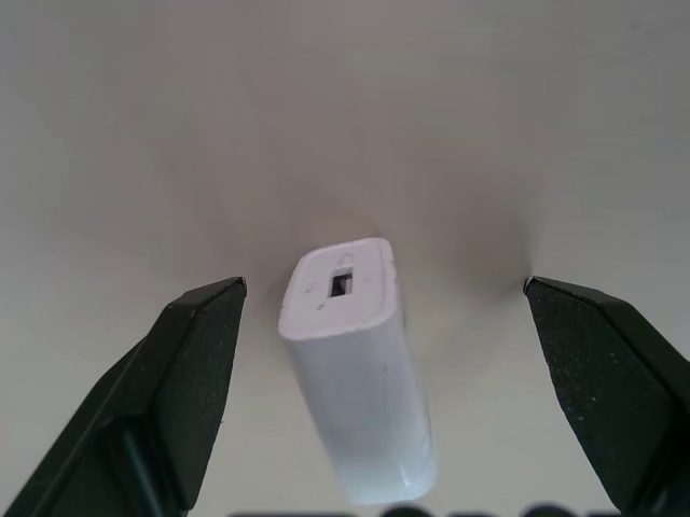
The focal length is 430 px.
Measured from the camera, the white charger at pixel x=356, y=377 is 0.081 metres away.
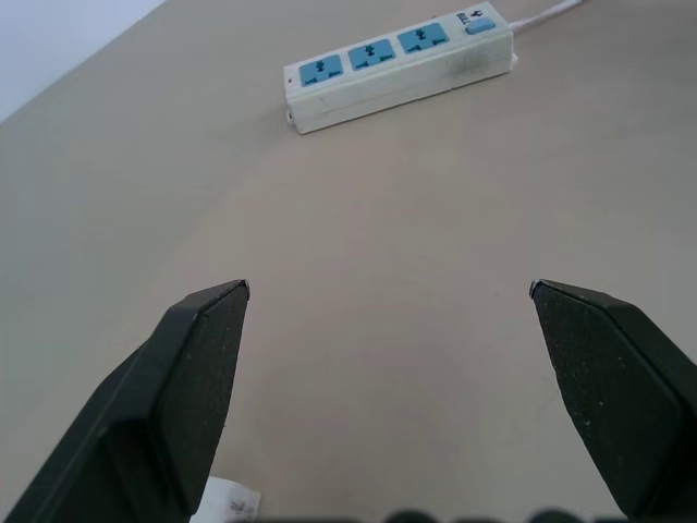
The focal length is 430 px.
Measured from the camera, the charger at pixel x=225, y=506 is 0.167 metres away.
